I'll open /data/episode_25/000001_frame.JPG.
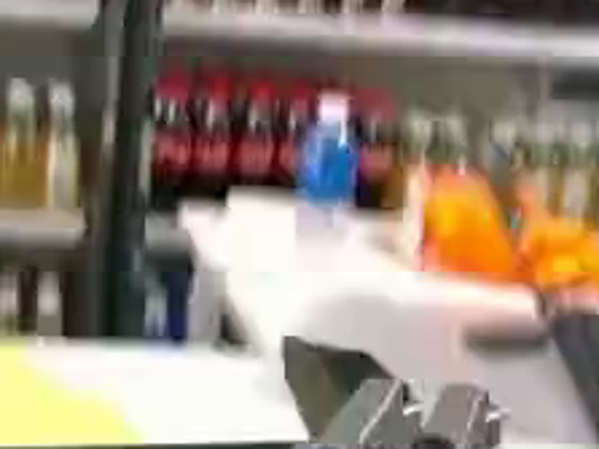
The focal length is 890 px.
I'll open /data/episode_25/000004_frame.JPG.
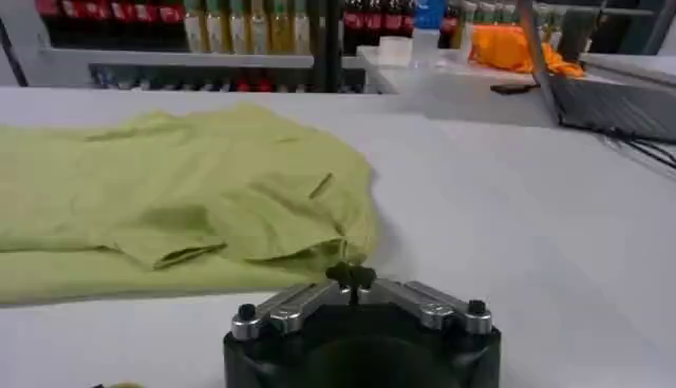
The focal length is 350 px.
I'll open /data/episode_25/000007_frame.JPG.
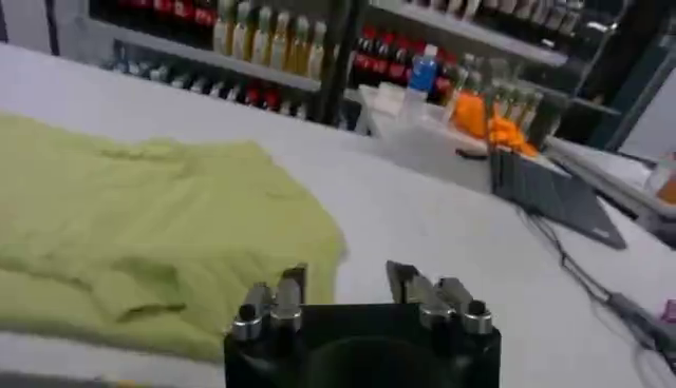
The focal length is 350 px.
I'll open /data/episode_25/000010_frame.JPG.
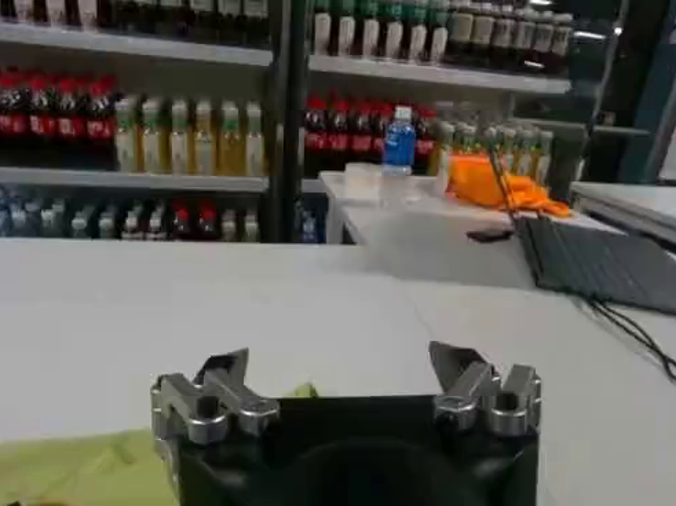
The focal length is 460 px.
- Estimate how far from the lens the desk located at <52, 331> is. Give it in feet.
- About 1.4 feet.
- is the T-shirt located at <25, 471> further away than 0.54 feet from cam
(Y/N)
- Y.
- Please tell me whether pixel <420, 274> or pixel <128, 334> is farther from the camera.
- Pixel <420, 274>.
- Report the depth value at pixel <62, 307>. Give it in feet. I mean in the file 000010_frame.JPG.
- About 1.6 feet.
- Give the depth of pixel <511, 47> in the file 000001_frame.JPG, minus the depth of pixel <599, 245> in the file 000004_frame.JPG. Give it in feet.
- 4.2 feet.
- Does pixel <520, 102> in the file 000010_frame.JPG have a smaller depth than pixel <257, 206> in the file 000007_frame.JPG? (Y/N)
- N.
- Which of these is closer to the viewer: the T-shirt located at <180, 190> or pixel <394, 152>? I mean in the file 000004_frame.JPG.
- The T-shirt located at <180, 190>.
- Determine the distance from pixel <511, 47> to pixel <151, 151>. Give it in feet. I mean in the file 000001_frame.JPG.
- About 2.0 feet.
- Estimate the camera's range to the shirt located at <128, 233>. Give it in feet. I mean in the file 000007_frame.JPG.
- About 1.0 feet.
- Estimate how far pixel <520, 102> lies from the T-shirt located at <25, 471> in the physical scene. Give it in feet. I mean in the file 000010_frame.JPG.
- About 6.1 feet.
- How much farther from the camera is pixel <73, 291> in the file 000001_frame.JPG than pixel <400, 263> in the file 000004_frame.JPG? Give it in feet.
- 3.7 feet.
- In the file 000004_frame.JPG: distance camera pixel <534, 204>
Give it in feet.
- About 1.0 feet.
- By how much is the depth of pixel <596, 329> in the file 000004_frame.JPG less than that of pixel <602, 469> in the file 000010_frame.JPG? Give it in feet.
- 0.4 feet.
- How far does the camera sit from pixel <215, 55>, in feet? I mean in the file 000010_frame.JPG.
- About 4.1 feet.
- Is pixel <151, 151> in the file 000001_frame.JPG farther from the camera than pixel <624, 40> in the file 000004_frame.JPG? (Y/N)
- N.
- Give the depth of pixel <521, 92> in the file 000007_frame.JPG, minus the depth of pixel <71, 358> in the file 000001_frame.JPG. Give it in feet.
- 3.3 feet.
